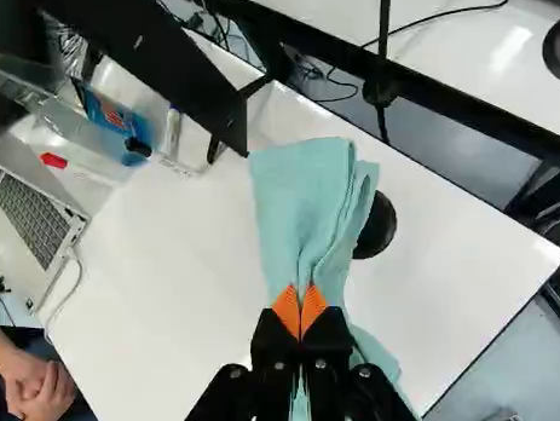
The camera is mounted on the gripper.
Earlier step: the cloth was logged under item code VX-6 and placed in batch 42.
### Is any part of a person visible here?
Yes, someone's hands show at the lower left.

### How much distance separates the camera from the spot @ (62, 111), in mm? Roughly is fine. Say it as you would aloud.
four hundred twenty-three millimetres

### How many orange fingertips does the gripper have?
Two

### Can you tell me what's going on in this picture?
A black gripper with orange tips is at a folded light teal cloth on a white table, with a laptop and other items off to the left.

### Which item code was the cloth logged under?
VX-6

